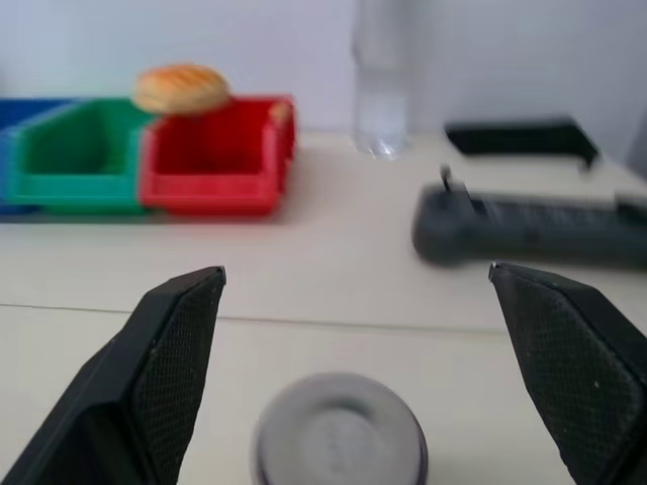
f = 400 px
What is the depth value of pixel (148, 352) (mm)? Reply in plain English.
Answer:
I'd estimate 63 mm.
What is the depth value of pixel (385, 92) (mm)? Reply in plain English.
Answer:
I'd estimate 538 mm.
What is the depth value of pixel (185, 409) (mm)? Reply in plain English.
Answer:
I'd estimate 74 mm.
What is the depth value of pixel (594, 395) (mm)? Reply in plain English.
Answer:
I'd estimate 65 mm.
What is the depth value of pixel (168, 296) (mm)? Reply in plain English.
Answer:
I'd estimate 76 mm.
